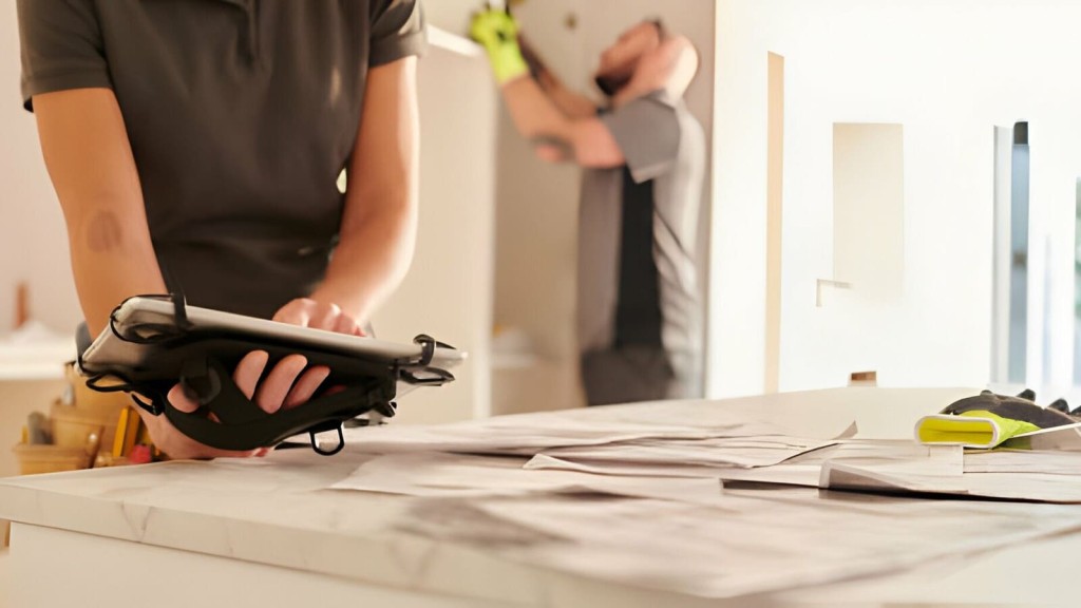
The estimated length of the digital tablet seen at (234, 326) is 1.0 ft.
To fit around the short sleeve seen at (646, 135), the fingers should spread 0.6 ft.
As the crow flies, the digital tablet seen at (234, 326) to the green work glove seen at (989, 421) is 2.2 ft.
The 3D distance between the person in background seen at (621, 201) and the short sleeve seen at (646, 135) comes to 0.6 ft.
